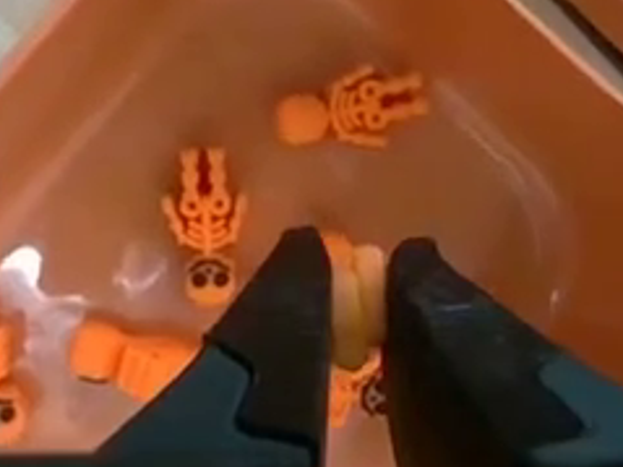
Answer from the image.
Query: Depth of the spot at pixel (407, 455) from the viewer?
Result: 0.090 m
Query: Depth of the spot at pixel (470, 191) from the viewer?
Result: 0.200 m
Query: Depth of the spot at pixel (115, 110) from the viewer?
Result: 0.190 m
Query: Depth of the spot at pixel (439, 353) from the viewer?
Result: 0.077 m
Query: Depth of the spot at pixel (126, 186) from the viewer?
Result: 0.193 m
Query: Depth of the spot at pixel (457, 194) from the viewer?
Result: 0.200 m
